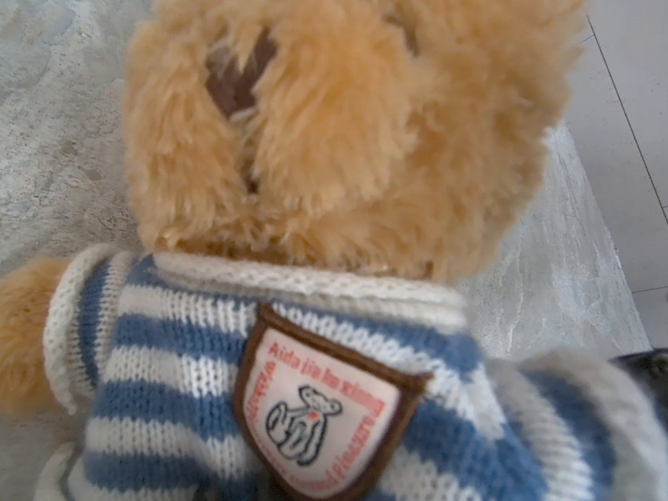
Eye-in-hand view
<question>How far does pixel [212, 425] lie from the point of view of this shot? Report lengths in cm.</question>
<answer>8.0</answer>
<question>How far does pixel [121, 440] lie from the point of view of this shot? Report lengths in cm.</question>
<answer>8.1</answer>
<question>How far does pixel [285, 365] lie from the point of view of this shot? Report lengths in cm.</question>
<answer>7.9</answer>
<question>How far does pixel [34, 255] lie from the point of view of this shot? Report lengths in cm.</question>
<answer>12.0</answer>
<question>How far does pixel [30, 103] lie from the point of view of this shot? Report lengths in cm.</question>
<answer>13.2</answer>
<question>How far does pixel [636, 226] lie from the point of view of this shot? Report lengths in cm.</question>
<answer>65.7</answer>
